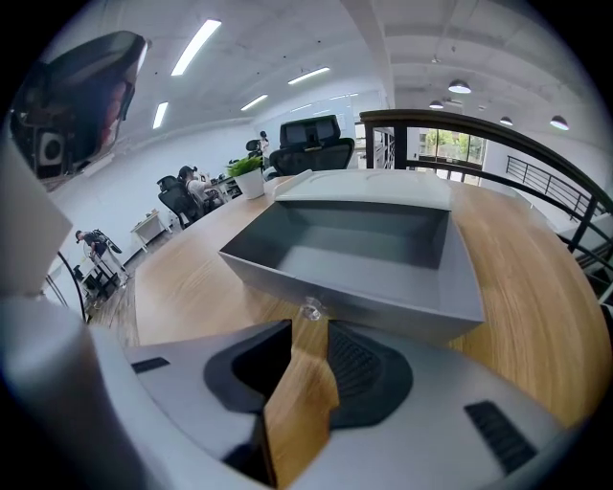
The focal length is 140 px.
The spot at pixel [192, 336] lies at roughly 5.3 in from the camera.
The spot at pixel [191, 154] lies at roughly 132.0 in from the camera.
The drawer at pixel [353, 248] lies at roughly 6.9 in from the camera.
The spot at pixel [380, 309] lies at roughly 3.6 in from the camera.
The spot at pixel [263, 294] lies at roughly 6.7 in from the camera.
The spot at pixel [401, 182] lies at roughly 7.2 in from the camera.
